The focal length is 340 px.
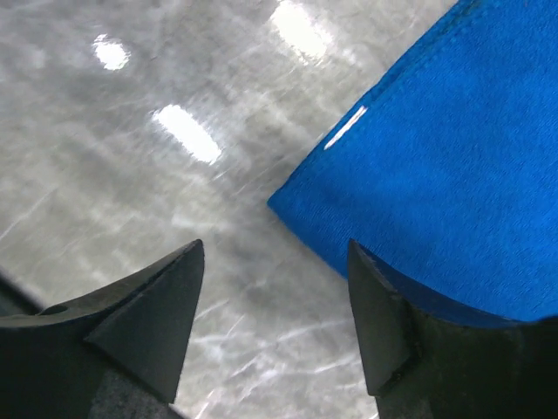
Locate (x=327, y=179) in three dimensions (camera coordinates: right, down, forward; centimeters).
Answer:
(2.0, -1.3, 16.2)

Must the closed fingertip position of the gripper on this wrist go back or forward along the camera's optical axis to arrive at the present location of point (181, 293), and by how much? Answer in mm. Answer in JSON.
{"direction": "back", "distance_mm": 31}

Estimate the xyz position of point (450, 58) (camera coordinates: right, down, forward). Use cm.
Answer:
(7.0, -6.3, 14.4)

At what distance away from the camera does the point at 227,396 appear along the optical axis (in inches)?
8.15

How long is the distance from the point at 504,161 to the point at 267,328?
147 mm

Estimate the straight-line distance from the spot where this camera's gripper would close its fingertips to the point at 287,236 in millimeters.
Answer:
29

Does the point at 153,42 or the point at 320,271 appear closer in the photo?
the point at 153,42

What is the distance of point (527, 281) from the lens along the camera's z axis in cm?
17.1

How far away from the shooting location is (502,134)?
0.152 meters

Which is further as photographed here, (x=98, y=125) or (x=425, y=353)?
(x=98, y=125)

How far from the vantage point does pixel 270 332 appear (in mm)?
194

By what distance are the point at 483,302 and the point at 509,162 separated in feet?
0.236

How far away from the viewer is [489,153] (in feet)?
0.508

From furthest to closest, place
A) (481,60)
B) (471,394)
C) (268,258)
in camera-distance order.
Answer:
(268,258) → (481,60) → (471,394)

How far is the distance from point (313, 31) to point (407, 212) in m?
0.093

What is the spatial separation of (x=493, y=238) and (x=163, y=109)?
0.558ft

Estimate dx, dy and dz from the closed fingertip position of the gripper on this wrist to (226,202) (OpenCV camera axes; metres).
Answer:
(-0.024, -0.021, 0.024)

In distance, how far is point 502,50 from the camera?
5.55 inches

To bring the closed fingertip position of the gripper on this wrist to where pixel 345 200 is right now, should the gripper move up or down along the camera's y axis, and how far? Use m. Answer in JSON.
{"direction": "up", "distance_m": 0.022}

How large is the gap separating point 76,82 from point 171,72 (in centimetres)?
4.5

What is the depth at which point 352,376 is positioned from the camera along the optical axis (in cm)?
20.1

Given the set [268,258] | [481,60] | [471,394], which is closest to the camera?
[471,394]

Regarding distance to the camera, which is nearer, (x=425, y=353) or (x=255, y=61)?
(x=425, y=353)

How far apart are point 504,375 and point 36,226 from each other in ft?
0.684

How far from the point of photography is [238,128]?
6.39 inches

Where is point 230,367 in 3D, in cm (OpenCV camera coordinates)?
(-3.2, 9.3, 20.1)

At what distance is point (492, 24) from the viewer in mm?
138
